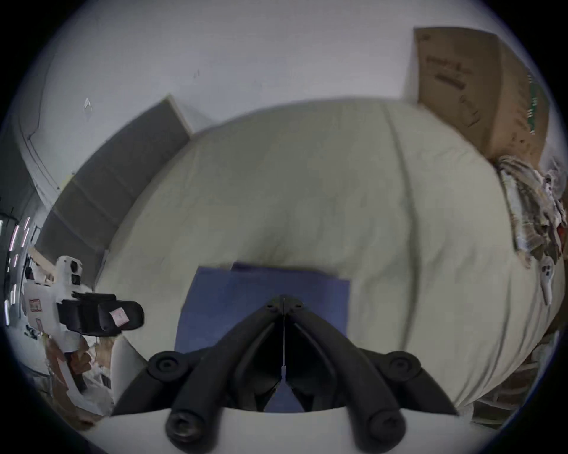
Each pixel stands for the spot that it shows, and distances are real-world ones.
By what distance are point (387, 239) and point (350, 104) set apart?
2.322 feet

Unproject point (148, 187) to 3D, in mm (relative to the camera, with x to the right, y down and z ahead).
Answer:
(-679, -197, 647)

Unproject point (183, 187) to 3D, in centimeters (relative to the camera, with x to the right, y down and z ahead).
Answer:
(-33.0, -13.0, 48.1)

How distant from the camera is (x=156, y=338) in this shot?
208mm

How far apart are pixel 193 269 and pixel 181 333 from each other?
4.78 inches

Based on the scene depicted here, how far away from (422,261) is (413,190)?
147mm

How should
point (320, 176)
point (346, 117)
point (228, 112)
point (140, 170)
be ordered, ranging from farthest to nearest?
1. point (228, 112)
2. point (140, 170)
3. point (346, 117)
4. point (320, 176)

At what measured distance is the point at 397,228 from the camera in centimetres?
22.4

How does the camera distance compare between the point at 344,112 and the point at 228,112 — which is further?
the point at 228,112

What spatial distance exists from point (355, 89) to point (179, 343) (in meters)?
1.174

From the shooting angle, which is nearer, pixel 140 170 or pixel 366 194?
pixel 366 194

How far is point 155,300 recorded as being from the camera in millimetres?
258

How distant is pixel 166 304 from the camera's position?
9.74 inches

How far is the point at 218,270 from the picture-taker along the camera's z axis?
0.260 m

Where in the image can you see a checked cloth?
[528, 208]

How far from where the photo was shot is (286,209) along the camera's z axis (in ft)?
1.000

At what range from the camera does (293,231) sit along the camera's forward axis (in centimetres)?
27.1

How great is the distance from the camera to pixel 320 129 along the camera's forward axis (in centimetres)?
47.5
